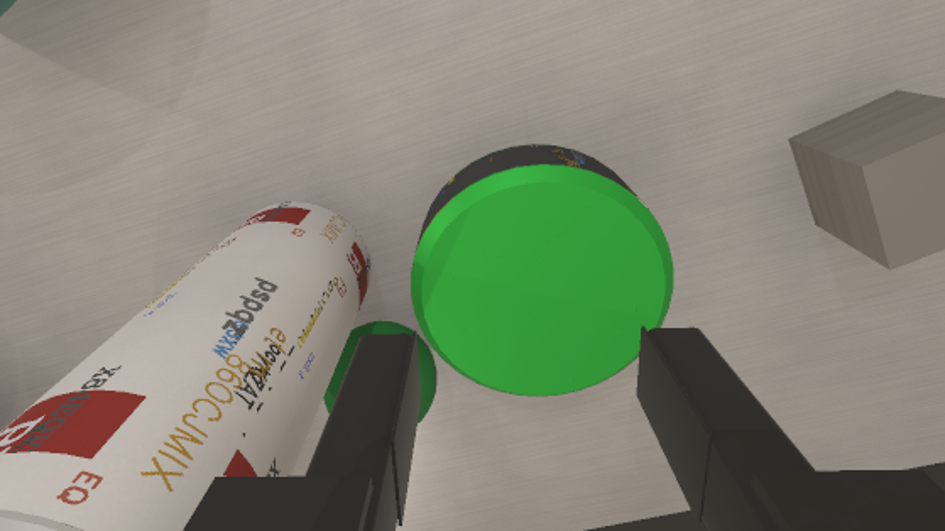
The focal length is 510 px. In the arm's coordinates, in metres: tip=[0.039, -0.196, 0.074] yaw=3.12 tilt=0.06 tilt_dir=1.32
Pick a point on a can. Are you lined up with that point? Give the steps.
Can: pixel (540, 271)
Going straight down, the gripper lands at: (513, 262)
Offset right in the picture: about 0.008 m
Offset up in the picture: about -0.003 m
Picture right, in the arm's axes = (cos(yaw), sin(yaw)) = (cos(3.12), sin(3.12)) = (-1.000, 0.022)
Picture up, in the arm's axes = (-sin(yaw), cos(yaw)) = (-0.022, -1.000)
Move = offset right * picture right + offset up * picture up = 0.008 * (-1.000, 0.022) + (-0.003) * (-0.022, -1.000) = (-0.008, 0.003) m
New position = tip + move = (0.039, -0.196) + (-0.008, 0.003) = (0.031, -0.193) m
Distance to move = sqrt((-0.008)^2 + 0.003^2) = 0.009 m
Lined up (within 0.02 m)? 0.009 < 0.02, so yes
